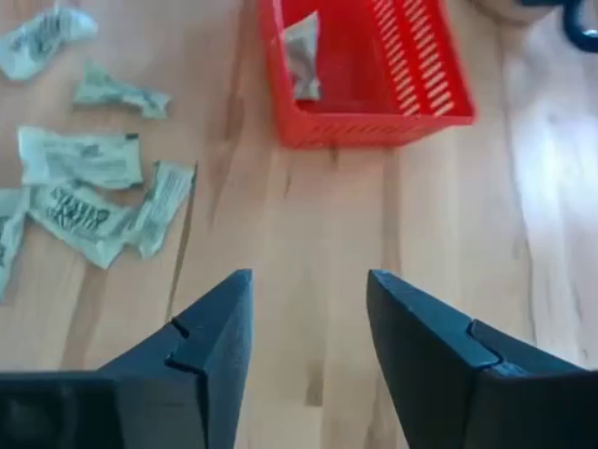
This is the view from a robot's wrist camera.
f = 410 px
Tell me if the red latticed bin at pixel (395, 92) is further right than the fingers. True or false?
True.
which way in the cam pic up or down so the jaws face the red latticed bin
Up.
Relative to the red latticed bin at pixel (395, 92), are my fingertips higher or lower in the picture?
Lower.
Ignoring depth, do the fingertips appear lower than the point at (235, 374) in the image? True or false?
False.
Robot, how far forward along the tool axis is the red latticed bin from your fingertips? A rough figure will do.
Approximately 8 in.
